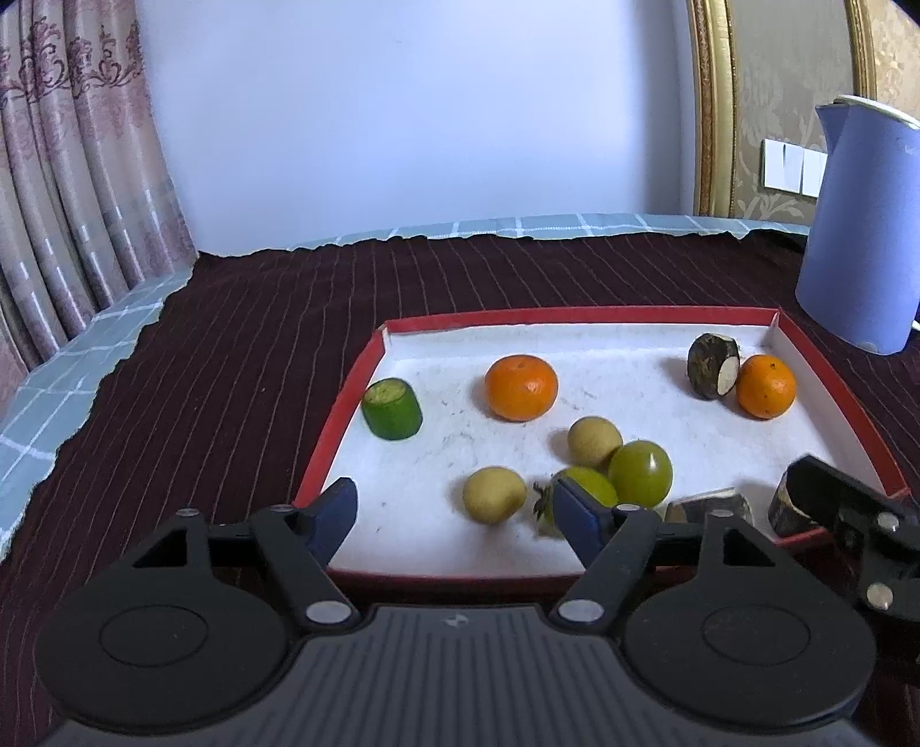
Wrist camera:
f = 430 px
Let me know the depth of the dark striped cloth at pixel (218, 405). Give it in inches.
12.3 in

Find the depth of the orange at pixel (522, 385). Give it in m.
0.245 m

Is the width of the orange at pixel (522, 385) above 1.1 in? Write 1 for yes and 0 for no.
1

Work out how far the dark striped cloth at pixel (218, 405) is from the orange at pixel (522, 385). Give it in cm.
24.0 cm

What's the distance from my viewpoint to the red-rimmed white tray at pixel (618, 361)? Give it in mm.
290 mm

